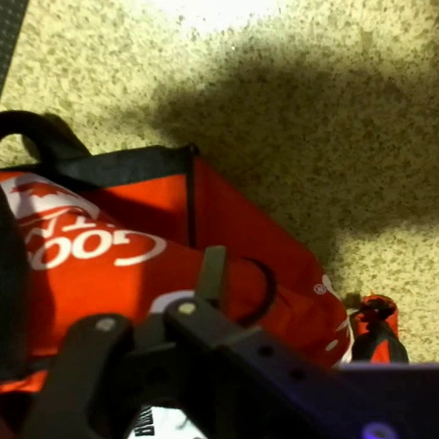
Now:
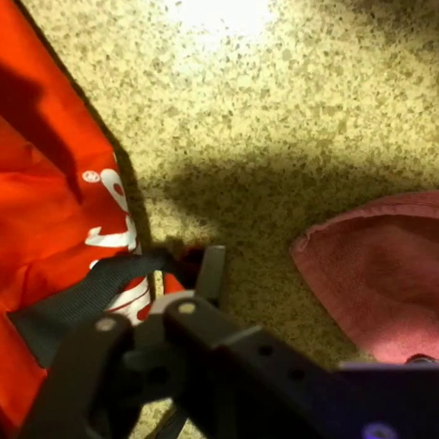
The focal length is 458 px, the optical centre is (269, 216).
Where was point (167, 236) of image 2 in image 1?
[347, 294]
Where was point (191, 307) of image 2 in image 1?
on the gripper
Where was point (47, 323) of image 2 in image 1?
hidden
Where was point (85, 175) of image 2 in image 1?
[315, 289]
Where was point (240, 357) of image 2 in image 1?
on the gripper
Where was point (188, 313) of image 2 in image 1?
on the gripper
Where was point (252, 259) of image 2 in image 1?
[418, 292]
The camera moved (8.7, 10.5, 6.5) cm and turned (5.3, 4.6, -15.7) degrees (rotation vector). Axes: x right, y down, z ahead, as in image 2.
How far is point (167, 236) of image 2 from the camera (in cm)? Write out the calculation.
Same point in image 1: (347, 294)
Lens distortion: small
With the camera's turn undone = (347, 294) rotated by (-5.3, -4.6, 15.7) degrees = (281, 351)
Shift in y = 351 - 236 = 115 px
Pixels from centre = 351 - 216 = 135 px
Depth = (focal length · move down - pixels from centre · move ahead) / shift = (458 · 10.5 - 135 · 6.5) / 115 = (4809 - 877.5) / 115 = 3931.5 / 115 = 34.2 cm
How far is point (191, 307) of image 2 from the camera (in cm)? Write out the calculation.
Same point in image 1: it moves with the camera, so can't triangulate
Depth by eye ≈ 11.5 cm
